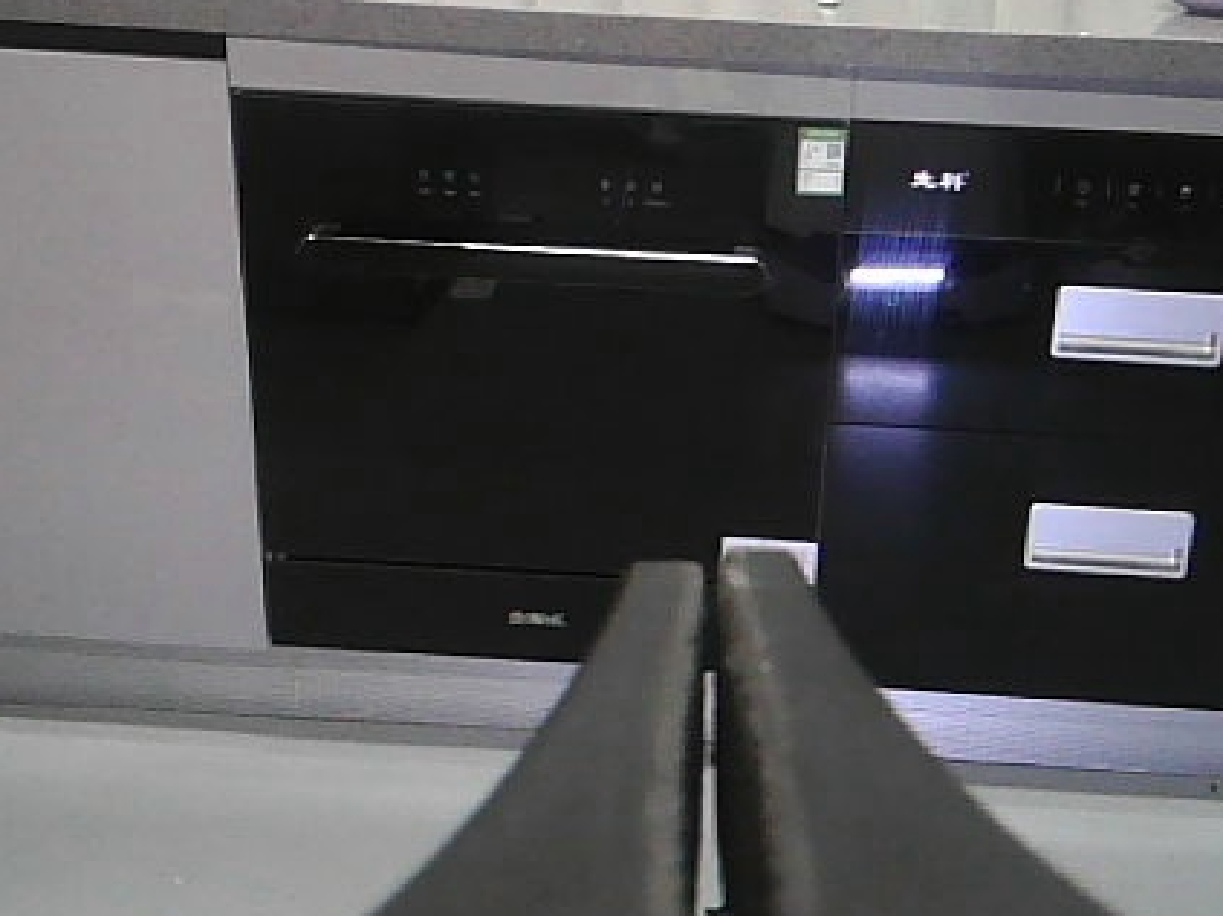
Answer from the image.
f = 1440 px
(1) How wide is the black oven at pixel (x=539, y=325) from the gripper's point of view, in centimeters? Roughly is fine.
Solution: ~57 cm
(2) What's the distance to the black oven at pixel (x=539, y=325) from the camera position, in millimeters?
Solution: ~1414 mm
